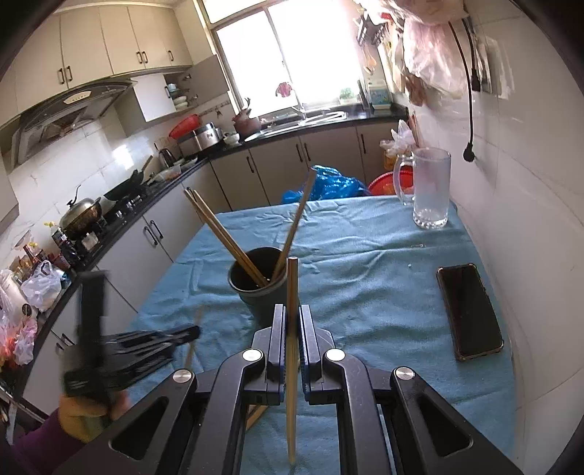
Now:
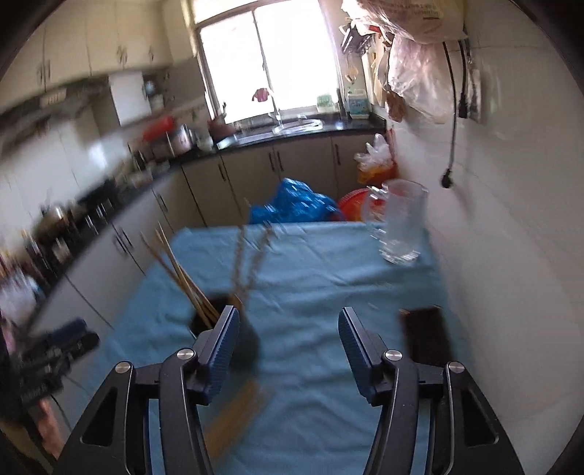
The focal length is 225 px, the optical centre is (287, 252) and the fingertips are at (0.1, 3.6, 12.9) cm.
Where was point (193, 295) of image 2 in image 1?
[238, 254]
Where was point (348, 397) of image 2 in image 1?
[389, 351]
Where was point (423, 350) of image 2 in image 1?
[461, 303]
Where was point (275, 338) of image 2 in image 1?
[313, 298]
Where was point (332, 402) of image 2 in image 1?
[374, 357]
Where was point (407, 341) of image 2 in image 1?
[445, 294]
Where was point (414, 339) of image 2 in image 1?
[452, 293]
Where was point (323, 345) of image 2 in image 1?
[362, 302]
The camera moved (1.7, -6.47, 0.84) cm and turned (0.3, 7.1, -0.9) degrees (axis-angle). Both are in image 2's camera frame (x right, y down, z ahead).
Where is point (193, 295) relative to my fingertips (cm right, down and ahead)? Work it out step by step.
In image 1: (238, 254)
Lens distortion: too large to triangulate
Depth ≈ 28.3 cm
Right of the camera ≈ -12.8 cm
Down from the camera ≈ 5.9 cm
Offset = (right, down, depth) - fingertips = (-12.8, 5.9, 28.3) - (0.1, 3.6, 12.9) = (-12.9, 2.3, 15.4) cm
Would closing now pinch that exact spot? no
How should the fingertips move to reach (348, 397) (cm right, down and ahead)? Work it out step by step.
In image 1: (389, 351)
Lens distortion: too large to triangulate
Depth ≈ 24.8 cm
Right of the camera ≈ 8.2 cm
Down from the camera ≈ 19.4 cm
Offset = (right, down, depth) - fingertips = (8.2, 19.4, 24.8) - (0.1, 3.6, 12.9) = (8.1, 15.8, 11.9) cm
Would closing now pinch that exact spot? no
